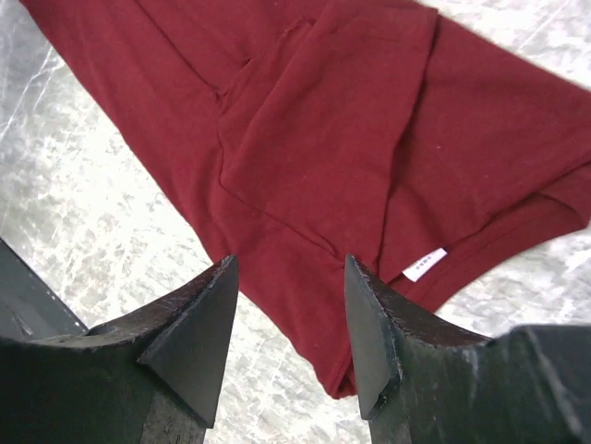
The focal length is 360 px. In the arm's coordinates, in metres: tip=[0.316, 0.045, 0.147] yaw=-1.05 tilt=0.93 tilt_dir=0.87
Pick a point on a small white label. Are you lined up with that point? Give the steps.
Small white label: at (416, 272)
Going straight down, the gripper lands at: (371, 242)
Gap right in the image ≈ 0.031 m
Gap up in the image ≈ -0.021 m
Image right, in the arm's axes = (cos(yaw), sin(yaw)) = (cos(-1.05), sin(-1.05)) = (0.498, -0.867)
Image up, in the arm's axes = (-sin(yaw), cos(yaw)) = (0.867, 0.498)
Move = gap right × image right + gap up × image up = 0.031 × (0.498, -0.867) + (-0.021) × (0.867, 0.498) = (-0.003, -0.037) m
Target = tip + move = (0.316, 0.045) + (-0.003, -0.037) = (0.313, 0.008) m
Distance to move = √((-0.003)² + (-0.037)²) = 0.037 m
Lined up (within 0.02 m)? 0.037 ≥ 0.02, so no
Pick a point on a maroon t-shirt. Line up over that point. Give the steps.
Maroon t-shirt: at (312, 131)
Going straight down, the gripper lands at: (371, 242)
Gap right in the image ≈ -0.047 m
Gap up in the image ≈ 0.085 m
Image right, in the arm's axes = (cos(yaw), sin(yaw)) = (cos(-1.05), sin(-1.05)) = (0.498, -0.867)
Image up, in the arm's axes = (-sin(yaw), cos(yaw)) = (0.867, 0.498)
Move = gap right × image right + gap up × image up = -0.047 × (0.498, -0.867) + 0.085 × (0.867, 0.498) = (0.050, 0.083) m
Target = tip + move = (0.316, 0.045) + (0.050, 0.083) = (0.366, 0.128) m
Distance to move = √(0.050² + 0.083²) = 0.097 m
Lined up before the move (within 0.02 m)? 0.097 ≥ 0.02, so no
